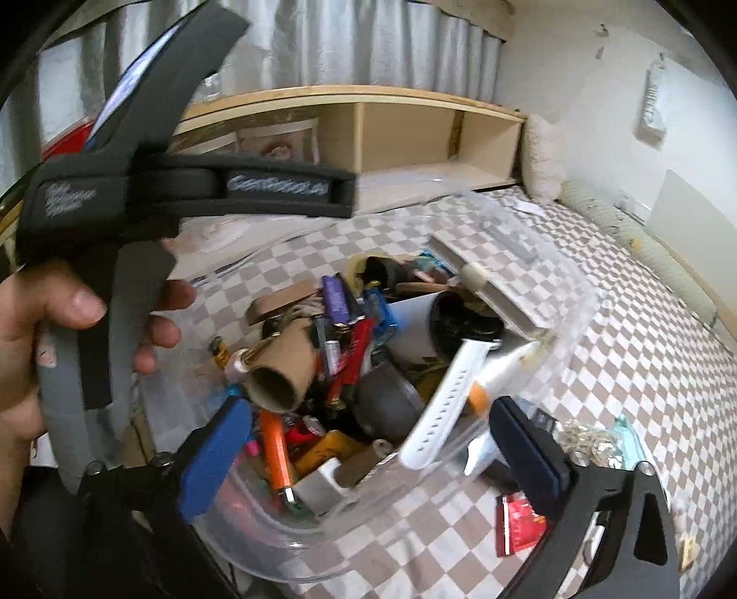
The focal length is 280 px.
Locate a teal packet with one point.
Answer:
(622, 438)

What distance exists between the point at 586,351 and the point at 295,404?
526 millimetres

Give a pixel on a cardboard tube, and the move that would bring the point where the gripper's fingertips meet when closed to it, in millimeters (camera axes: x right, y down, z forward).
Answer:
(283,369), offset (-57, -3, 45)

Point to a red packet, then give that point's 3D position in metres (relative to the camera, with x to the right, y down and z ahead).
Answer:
(518,523), at (0.169, 0.236, 0.228)

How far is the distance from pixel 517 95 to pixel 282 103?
119.7 centimetres

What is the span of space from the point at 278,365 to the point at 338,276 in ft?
0.541

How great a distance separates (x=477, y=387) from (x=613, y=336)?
1.638 ft

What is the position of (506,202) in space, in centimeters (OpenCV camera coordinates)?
(44.1, -37.1, 79.9)

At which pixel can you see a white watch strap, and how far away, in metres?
(449, 401), 0.180 metres

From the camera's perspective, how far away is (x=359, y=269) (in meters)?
0.316

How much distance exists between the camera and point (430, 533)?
9.13 inches

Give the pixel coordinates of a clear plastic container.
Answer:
[576,295]

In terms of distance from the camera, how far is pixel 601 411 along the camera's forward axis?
339 millimetres

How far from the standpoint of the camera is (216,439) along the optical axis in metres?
0.079

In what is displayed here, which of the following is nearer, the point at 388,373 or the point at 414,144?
the point at 388,373

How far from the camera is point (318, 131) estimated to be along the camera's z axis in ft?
1.713

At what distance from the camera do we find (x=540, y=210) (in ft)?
2.657

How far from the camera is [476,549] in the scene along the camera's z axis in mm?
215

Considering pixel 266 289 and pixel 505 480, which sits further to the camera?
pixel 266 289

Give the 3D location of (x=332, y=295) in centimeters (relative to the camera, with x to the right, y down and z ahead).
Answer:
(-3.6, -2.0, 26.5)

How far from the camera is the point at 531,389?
0.151 m

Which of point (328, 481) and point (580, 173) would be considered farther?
point (580, 173)

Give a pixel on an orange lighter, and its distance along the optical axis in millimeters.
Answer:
[275, 454], 191 millimeters
